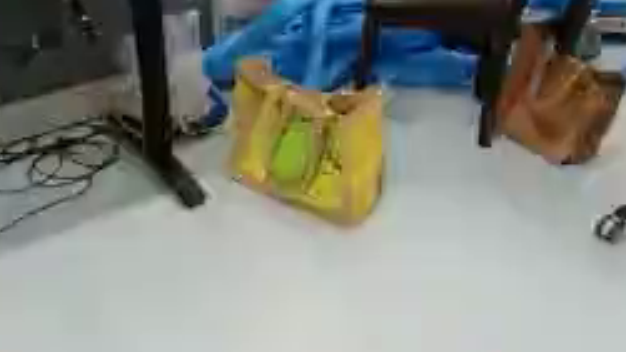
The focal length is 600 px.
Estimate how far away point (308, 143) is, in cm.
162.5
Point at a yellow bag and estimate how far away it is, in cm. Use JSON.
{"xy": [308, 148], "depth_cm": 162.5}
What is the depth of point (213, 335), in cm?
132.5
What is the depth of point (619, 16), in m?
2.540
